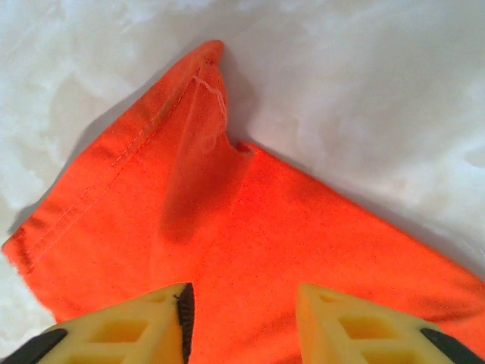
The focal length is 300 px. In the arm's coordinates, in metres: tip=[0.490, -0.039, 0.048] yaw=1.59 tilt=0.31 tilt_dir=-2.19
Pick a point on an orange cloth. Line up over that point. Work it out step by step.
Orange cloth: at (161, 205)
Spot straight below the gripper: (264, 247)
Offset right in the picture ≈ -0.046 m
Offset up in the picture ≈ 0.015 m
Picture right, in the arm's axes = (cos(yaw), sin(yaw)) = (cos(1.59), sin(1.59)) = (-0.019, 1.000)
Picture up, in the arm's axes = (-sin(yaw), cos(yaw)) = (-1.000, -0.019)
Move = offset right · picture right + offset up · picture up = -0.046 · (-0.019, 1.000) + 0.015 · (-1.000, -0.019) = (-0.014, -0.046) m
Target = tip + move = (0.490, -0.039) + (-0.014, -0.046) = (0.476, -0.085) m
Length of the move = √((-0.014)² + (-0.046)²) = 0.048 m
Already lined up (within 0.02 m)? 0.048 ≥ 0.02, so no
